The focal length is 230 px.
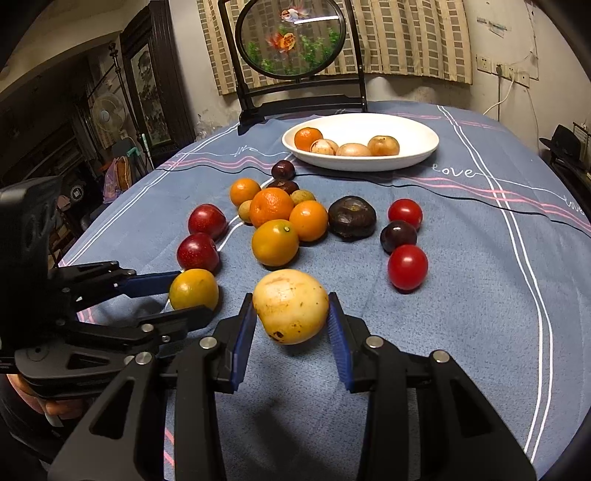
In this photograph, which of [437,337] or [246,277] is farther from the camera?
[246,277]

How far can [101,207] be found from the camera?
1577 mm

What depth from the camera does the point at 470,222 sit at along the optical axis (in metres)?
0.174

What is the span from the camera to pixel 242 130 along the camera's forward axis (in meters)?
0.576

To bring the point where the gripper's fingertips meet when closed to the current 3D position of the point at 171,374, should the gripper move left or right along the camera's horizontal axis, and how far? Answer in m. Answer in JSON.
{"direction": "left", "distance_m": 0.043}

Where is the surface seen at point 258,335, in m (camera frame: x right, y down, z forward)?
(-0.023, 0.063, 0.143)

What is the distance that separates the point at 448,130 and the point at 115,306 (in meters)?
0.614

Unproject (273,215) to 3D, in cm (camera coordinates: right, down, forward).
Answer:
(-1.7, -2.3, 20.3)

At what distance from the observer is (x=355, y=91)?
0.975 m

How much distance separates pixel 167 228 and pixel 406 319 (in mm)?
290

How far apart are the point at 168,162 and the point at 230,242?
0.408 metres

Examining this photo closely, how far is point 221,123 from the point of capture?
1.438 m

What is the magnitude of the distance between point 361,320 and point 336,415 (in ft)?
0.191

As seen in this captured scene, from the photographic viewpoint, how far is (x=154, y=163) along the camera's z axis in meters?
1.656

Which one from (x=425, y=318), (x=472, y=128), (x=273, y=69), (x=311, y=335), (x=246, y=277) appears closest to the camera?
(x=311, y=335)

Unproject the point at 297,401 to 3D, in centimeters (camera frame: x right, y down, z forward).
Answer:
(0.3, 8.8, 10.4)

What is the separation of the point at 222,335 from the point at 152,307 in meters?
0.142

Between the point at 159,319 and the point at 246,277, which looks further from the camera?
the point at 246,277

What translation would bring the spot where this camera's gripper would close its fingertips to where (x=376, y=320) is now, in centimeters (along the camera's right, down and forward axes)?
(5.4, 1.5, 0.5)

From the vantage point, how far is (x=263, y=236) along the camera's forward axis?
0.175 meters

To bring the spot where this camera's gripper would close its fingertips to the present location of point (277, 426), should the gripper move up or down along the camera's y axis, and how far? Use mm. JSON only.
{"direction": "down", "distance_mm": 62}

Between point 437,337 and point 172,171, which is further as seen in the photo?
point 172,171

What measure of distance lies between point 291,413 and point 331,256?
12.4 centimetres

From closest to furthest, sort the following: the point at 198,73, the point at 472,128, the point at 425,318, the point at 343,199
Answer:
the point at 425,318, the point at 343,199, the point at 472,128, the point at 198,73

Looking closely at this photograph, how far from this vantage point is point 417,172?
260mm

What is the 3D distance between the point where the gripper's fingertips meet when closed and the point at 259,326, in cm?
3.7

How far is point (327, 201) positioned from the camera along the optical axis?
249 millimetres
